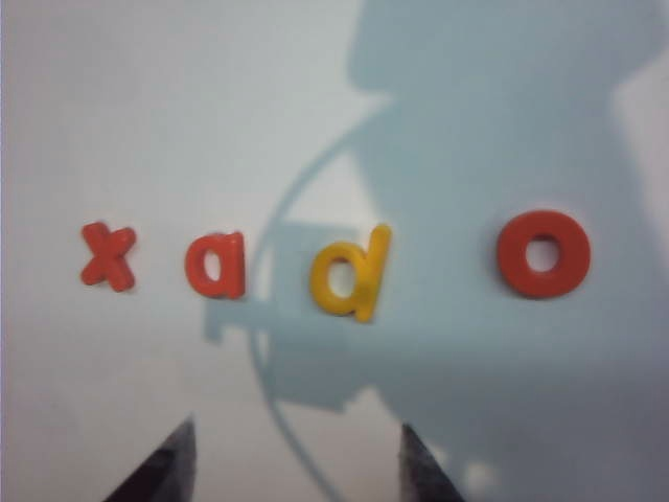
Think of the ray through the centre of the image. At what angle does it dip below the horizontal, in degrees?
70
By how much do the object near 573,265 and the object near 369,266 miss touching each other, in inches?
1.2
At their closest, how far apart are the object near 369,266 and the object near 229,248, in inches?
1.0
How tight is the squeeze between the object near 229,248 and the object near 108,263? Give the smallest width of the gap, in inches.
0.9
